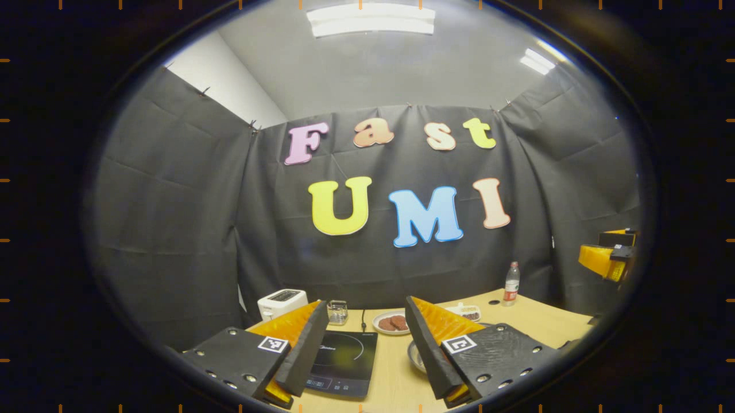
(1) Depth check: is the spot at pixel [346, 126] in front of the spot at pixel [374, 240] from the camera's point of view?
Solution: no
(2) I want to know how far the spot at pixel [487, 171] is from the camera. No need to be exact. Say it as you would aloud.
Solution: ninety-one centimetres
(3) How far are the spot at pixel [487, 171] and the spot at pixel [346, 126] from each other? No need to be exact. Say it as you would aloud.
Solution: ninety-six centimetres
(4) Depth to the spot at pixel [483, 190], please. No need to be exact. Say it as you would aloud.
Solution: eighty-nine centimetres
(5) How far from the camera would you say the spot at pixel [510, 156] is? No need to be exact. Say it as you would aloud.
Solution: eighty-eight centimetres
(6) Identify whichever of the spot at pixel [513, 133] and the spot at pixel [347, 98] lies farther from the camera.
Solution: the spot at pixel [347, 98]
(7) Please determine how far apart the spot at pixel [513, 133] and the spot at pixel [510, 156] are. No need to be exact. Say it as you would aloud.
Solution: twenty-six centimetres
